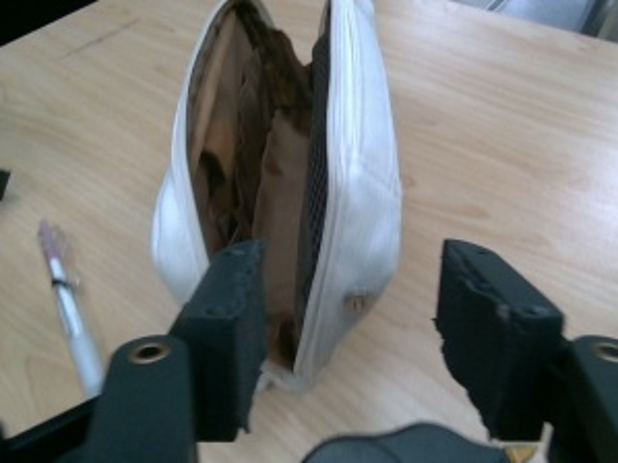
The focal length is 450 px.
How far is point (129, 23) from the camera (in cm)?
44.7
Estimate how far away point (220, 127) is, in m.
0.20
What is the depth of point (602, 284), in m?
0.24
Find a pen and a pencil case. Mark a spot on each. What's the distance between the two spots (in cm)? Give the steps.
Pen: at (83, 348), depth: about 22.5 cm
Pencil case: at (282, 178), depth: about 29.4 cm
Gap in the image plane: about 13.5 cm
Depth gap = 29.4 - 22.5 = 6.9 cm
Distance = sqrt(gap in the image plane^2 + depth gap^2) = sqrt(13.5^2 + 6.9^2) = 15.2 cm
